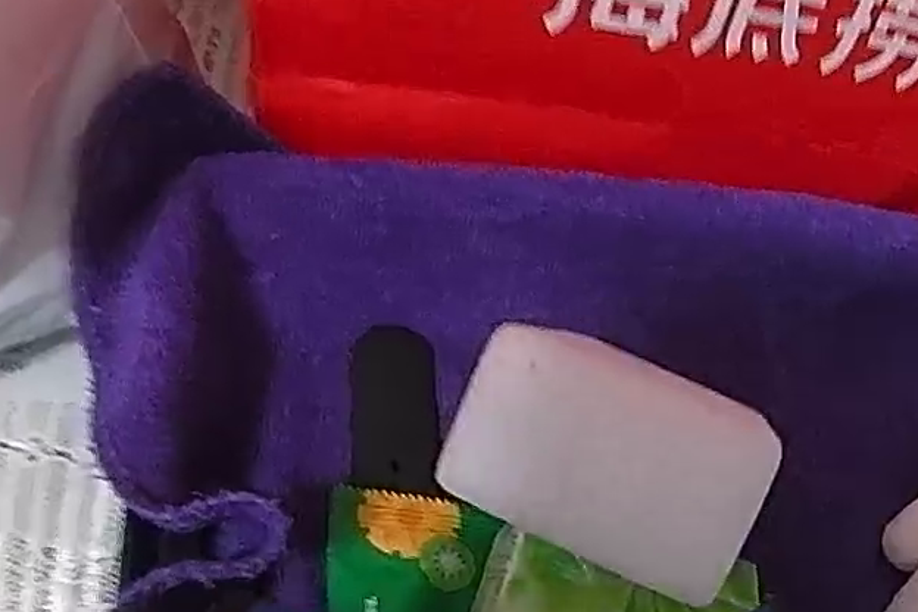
**To centre the purple cloth bag at (236, 268) by extending the frame, which side should I extend, left or right? Return JSON.**
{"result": "left"}

**Looking at this photo's reflection in a mirror, which side of the picture is the purple cloth bag at (236, 268) on, left or right? Return JSON.**
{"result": "right"}

